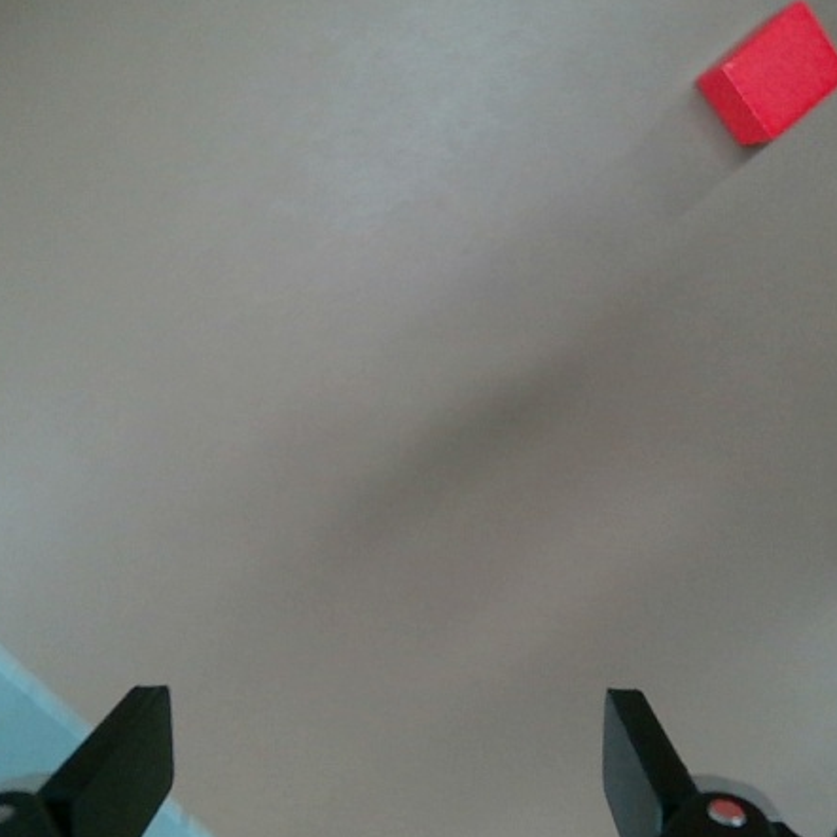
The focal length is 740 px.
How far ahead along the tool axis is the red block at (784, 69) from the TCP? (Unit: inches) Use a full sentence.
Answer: Projected onto the approach axis, the distance from the fingertips to the red block at (784, 69) comes to 9.3 in.
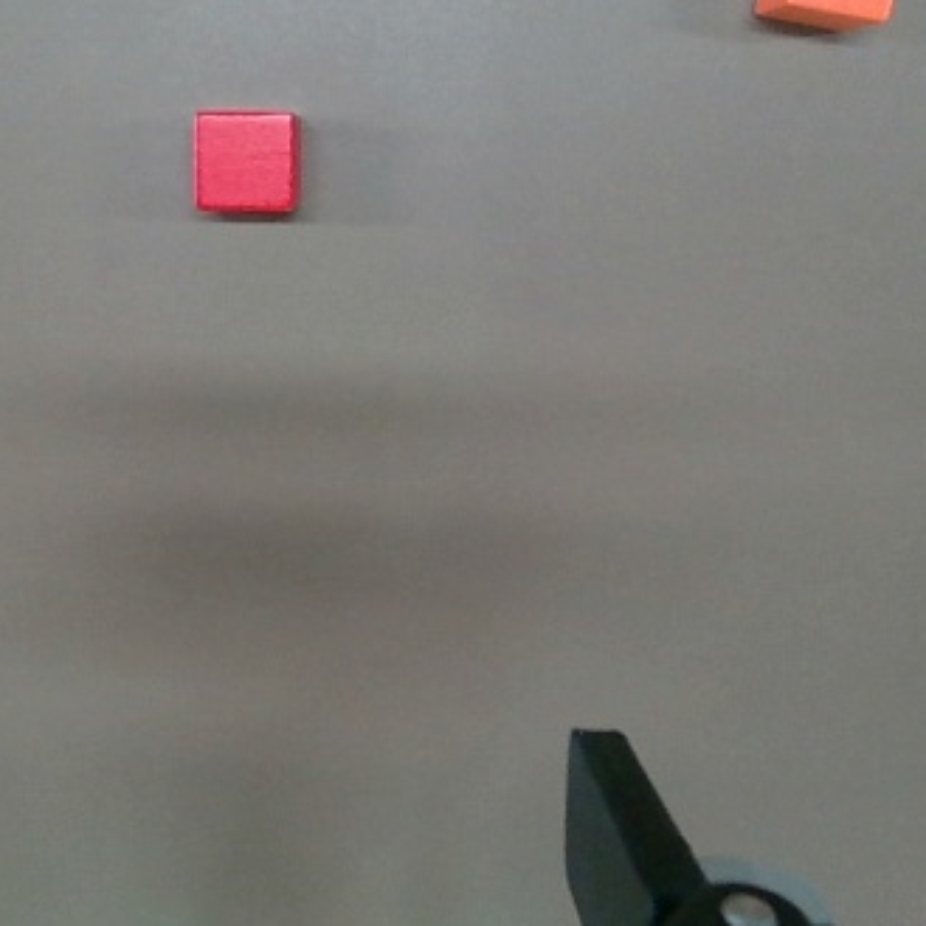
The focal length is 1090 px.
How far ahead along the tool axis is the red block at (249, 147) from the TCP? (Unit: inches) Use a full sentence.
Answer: Projected onto the approach axis, the distance from the fingertips to the red block at (249, 147) comes to 15.1 in.
